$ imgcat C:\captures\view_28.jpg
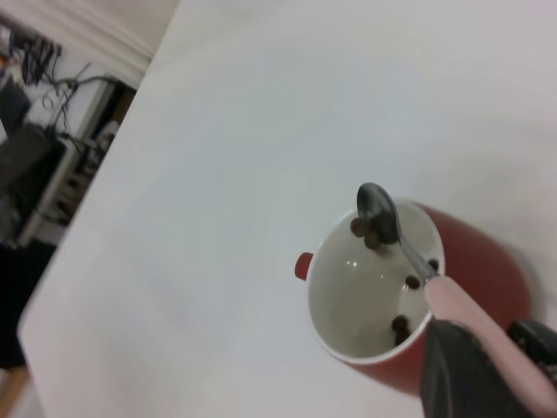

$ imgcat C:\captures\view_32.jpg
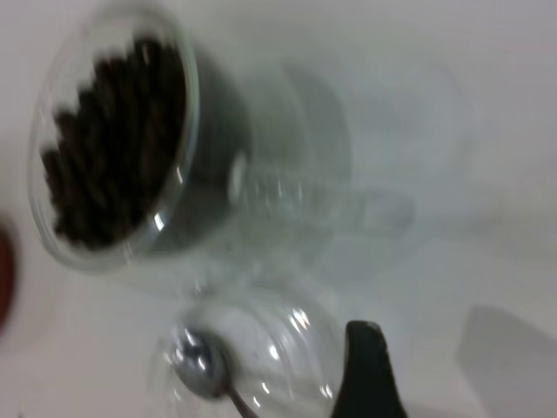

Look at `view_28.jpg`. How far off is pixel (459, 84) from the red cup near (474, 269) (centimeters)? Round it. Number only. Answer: 17
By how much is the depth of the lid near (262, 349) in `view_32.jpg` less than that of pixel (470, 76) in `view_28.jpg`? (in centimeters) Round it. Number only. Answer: 12
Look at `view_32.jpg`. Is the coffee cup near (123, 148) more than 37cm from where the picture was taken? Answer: No
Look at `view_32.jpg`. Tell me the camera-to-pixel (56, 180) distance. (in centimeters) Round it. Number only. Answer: 20
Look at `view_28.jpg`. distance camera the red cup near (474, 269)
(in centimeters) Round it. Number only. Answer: 23
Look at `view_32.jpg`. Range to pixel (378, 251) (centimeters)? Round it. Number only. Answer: 20
